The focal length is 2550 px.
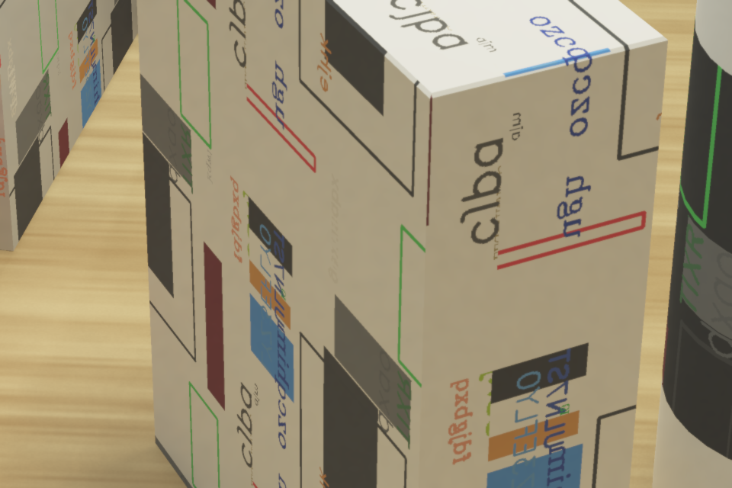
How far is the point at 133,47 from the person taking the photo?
978 millimetres

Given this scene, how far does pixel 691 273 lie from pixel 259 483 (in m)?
0.13

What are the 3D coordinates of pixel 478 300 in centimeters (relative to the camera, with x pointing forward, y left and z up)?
(57.1, -2.5, -1.3)

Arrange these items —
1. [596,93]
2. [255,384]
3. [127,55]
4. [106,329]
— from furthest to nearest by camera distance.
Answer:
[127,55], [106,329], [255,384], [596,93]

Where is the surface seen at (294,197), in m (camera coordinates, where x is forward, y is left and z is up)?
(0.619, 0.017, 0.011)

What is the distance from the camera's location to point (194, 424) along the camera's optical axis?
73.1 cm

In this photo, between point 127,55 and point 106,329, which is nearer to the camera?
point 106,329

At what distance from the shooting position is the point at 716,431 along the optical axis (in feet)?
2.30

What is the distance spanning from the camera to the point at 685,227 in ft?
2.27

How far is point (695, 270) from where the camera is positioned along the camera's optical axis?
688 mm

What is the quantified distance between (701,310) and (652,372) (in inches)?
4.59

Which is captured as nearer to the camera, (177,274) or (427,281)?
(427,281)

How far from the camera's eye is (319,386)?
2.082ft

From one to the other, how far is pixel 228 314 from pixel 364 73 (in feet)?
0.45

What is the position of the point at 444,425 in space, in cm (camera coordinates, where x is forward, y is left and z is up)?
(58.6, -1.8, -4.2)

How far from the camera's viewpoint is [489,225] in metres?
0.56

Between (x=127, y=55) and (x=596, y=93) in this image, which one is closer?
(x=596, y=93)

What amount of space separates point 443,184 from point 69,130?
1.242 ft

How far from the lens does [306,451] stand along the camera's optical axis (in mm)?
653

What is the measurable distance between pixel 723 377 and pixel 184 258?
0.15 metres

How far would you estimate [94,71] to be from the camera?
3.053 ft

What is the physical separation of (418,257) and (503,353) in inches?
1.47

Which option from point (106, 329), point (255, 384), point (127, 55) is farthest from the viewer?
point (127, 55)
